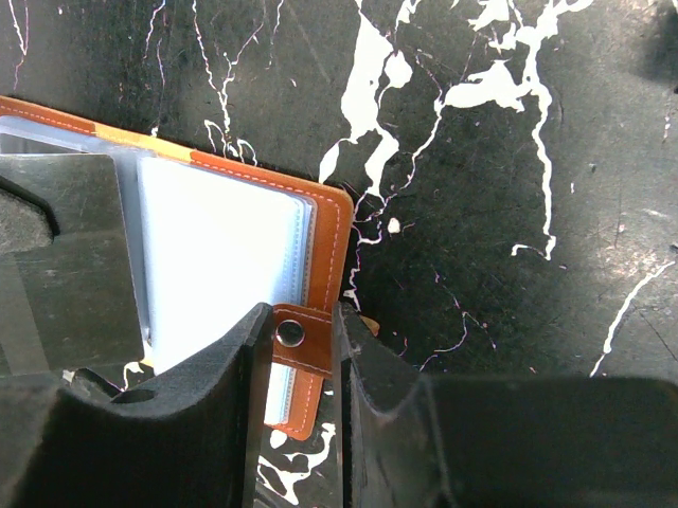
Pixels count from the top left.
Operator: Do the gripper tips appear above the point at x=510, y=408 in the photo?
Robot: Yes.
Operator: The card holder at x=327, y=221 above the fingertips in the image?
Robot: Yes.
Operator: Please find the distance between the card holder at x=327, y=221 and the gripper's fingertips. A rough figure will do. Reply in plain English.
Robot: The distance from the fingertips to the card holder at x=327, y=221 is 3 cm.
